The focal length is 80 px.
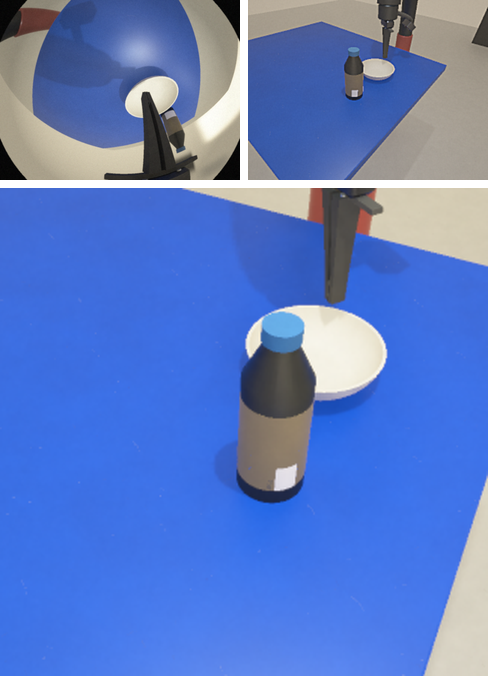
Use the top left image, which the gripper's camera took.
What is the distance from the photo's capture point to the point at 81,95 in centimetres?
19.5

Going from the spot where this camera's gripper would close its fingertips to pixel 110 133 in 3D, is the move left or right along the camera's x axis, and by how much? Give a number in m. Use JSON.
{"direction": "left", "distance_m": 0.090}

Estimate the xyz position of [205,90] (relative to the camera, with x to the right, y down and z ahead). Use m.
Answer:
(2.423, 0.005, 1.336)

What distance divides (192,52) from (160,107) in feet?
0.564

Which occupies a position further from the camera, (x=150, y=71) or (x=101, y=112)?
(x=101, y=112)

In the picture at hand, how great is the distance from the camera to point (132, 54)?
13.6cm

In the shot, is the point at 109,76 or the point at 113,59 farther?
the point at 109,76

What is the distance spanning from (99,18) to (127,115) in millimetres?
267

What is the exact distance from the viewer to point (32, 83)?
108.2cm

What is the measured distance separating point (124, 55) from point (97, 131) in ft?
1.166

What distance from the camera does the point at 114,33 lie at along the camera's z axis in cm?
11.1

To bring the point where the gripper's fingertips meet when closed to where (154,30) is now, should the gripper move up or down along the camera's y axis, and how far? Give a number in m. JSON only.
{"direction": "up", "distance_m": 0.113}

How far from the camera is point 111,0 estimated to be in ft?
0.233

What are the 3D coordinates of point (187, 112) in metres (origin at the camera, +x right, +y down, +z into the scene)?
(0.326, 0.110, 0.284)

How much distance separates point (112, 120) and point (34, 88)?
0.323 m

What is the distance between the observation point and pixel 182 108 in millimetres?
257

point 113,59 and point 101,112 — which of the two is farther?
point 101,112

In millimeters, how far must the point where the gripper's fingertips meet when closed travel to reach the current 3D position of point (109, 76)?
81

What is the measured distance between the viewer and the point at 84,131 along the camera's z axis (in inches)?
13.94

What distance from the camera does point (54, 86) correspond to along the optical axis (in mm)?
174

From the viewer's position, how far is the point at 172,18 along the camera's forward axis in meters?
0.083

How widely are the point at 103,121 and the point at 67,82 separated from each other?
0.188 m

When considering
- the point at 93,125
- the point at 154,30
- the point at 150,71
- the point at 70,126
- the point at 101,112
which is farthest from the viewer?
the point at 70,126

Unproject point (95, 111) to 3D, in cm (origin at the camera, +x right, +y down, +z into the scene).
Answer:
(-7.6, 6.6, 23.7)

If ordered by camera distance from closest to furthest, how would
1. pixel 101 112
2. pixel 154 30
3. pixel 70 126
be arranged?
pixel 154 30 → pixel 101 112 → pixel 70 126

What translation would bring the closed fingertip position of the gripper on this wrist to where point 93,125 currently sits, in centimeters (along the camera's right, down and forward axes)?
(-15.3, 13.8, 17.1)

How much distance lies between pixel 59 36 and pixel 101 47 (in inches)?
3.72
